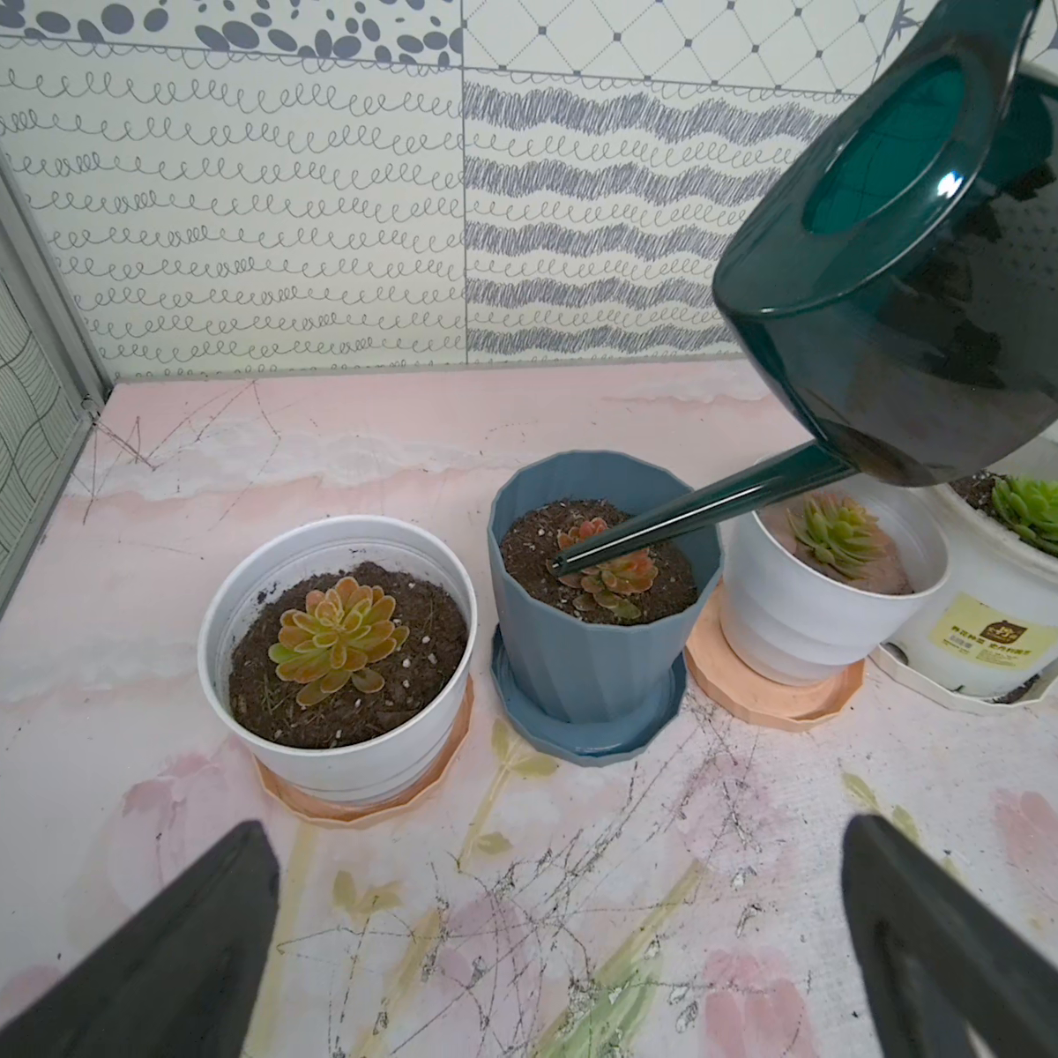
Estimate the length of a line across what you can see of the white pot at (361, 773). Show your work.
Physical size: about 13.3 cm
Edges: (273, 771), (410, 525)
Apparent size = sqrt((410 - 273)^2 + (771 - 525)^2) = 282 px
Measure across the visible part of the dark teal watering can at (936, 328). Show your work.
Physical size: about 14.7 cm
Edges: (776, 184), (1045, 427)
Apparent size = sqrt((1045 - 776)^2 + (427 - 184)^2) = 363 px
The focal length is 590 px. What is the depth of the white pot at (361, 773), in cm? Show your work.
Depth = focal length * physical size / apparent size = 590 * 13.3 / 282 = 27.8 cm
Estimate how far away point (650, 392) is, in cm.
68.1
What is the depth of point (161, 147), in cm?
51.2
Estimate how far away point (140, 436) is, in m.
0.55
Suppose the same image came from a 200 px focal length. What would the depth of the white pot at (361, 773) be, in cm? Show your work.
Depth = focal length * physical size / apparent size = 200 * 13.3 / 282 = 9.4 cm
